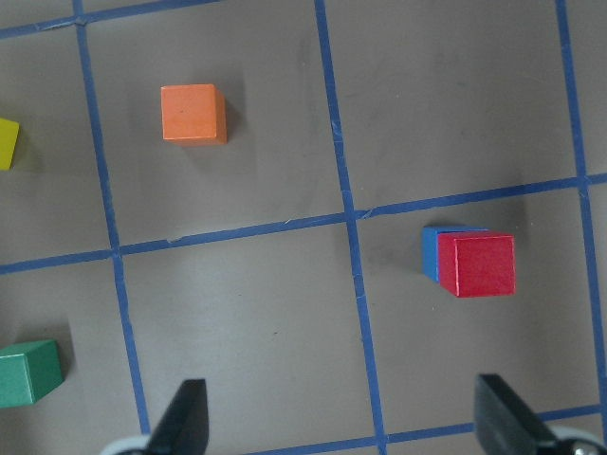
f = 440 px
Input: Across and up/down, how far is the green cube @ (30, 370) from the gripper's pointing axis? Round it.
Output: It's 28 centimeters to the left and 11 centimeters down.
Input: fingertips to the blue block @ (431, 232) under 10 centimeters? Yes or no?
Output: no
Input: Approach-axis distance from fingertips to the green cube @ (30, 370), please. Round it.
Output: Around 25 centimeters forward.
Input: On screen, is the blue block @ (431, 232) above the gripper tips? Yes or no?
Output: Yes.
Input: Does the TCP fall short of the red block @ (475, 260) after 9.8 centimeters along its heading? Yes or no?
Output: yes
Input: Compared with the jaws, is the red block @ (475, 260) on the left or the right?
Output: It's right for the red block @ (475, 260).
